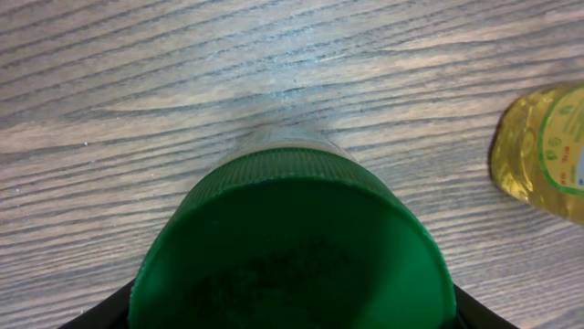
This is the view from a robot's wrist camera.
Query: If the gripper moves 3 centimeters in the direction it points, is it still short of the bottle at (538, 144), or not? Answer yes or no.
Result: Yes.
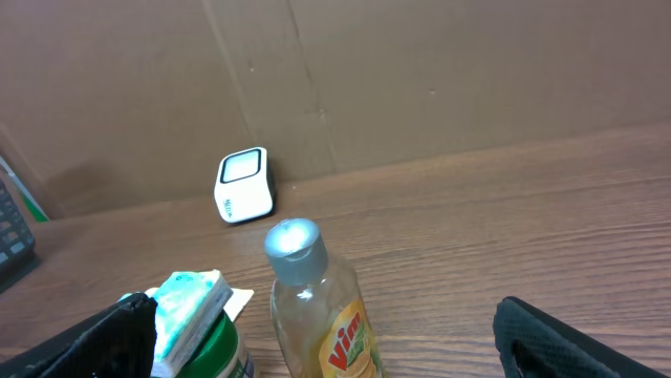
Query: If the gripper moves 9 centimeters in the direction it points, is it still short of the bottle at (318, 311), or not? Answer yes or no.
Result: No.
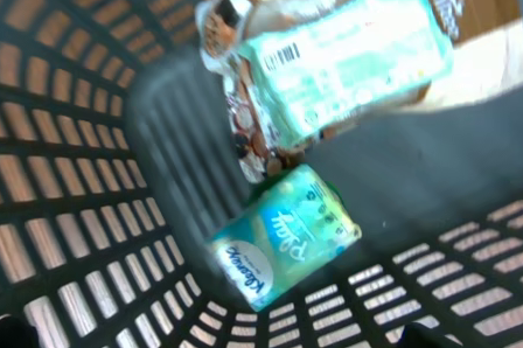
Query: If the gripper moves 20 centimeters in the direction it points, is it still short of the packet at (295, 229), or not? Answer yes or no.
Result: No.
